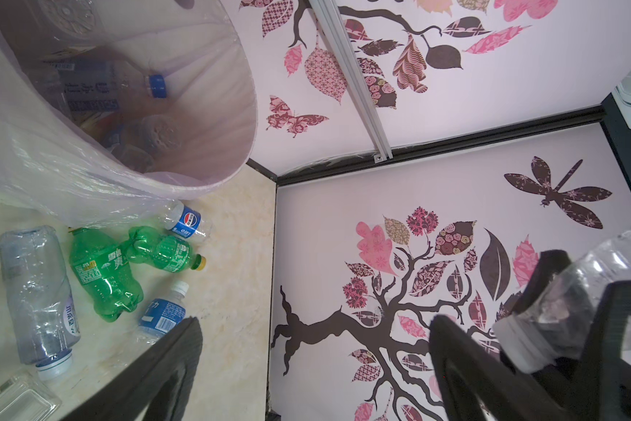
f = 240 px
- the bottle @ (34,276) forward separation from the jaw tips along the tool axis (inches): 6.8
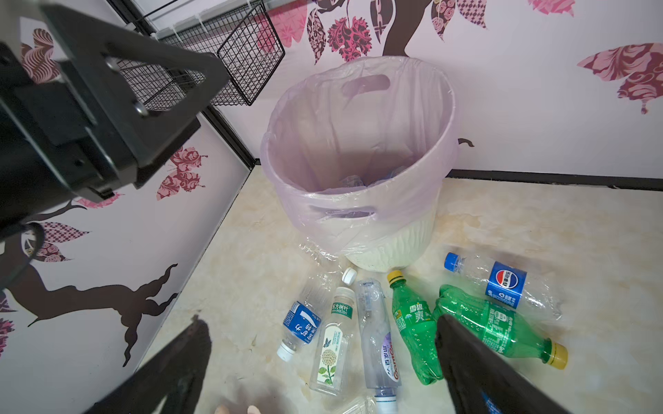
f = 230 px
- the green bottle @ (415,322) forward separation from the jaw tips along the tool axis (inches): 7.2
